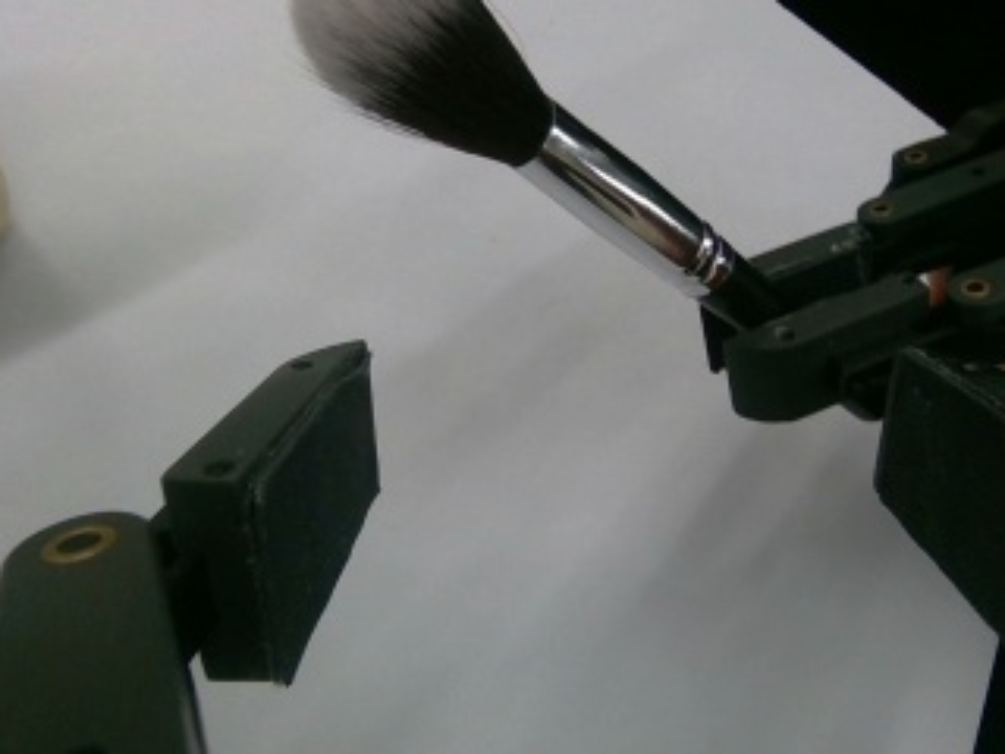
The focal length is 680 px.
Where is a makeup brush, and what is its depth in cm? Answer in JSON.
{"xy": [419, 58], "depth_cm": 8.6}
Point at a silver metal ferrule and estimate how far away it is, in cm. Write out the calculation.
Position in the image: (579, 168)
Edges: (607, 236), (651, 179)
Size in pixels = √((651 - 607)² + (236 - 179)²) = 72 px
Physical size ≈ 1.2 cm
Distance from the camera = focal length · physical size / size in pixels = 680 · 1.2 / 72 = 11.3 cm
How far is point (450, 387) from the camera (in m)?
0.222
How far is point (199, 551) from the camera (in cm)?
6.8
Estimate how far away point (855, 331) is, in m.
0.133
